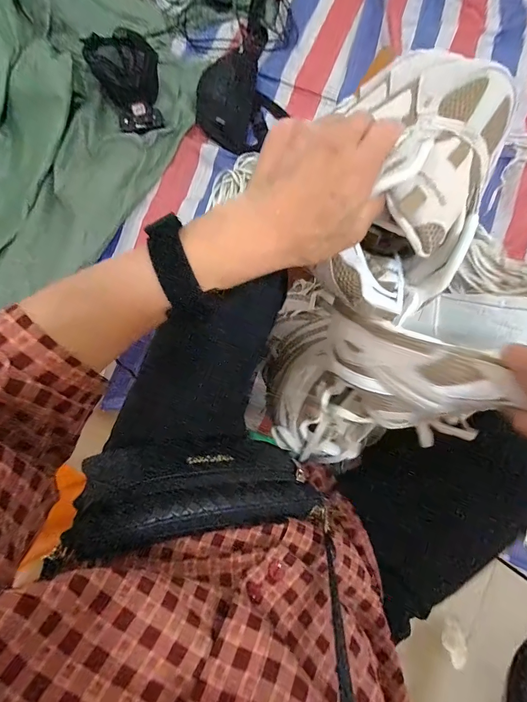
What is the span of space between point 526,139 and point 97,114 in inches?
42.97

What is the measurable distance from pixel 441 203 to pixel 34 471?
31.3 cm

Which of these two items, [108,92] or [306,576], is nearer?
[306,576]

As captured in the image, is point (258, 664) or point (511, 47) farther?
point (511, 47)

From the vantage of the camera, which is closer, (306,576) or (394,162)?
(394,162)

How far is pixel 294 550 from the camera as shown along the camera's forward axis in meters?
0.290

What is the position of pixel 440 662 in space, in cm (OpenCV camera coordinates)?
(36.3, 64.1, 71.2)

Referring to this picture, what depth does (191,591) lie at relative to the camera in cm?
22.5

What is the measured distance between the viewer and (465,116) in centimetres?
27.9

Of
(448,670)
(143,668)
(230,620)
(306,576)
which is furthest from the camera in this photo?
(448,670)

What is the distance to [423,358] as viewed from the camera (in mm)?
249

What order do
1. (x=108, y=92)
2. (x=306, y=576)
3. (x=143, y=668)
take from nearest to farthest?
(x=143, y=668) < (x=306, y=576) < (x=108, y=92)

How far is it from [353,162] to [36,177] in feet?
3.088

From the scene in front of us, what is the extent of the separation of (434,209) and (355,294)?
7.6 cm

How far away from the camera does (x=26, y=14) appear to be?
2.836 feet

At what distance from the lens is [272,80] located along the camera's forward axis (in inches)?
36.66

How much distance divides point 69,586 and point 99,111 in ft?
3.493

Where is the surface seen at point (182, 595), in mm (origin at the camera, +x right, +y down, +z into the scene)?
(-51, 153, 217)

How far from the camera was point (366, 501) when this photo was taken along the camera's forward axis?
1.301 ft

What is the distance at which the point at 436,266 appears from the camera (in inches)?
11.28

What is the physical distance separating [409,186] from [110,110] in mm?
970

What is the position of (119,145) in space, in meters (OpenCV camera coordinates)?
(-0.348, -0.497, 0.838)

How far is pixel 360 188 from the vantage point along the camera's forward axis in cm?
21.5
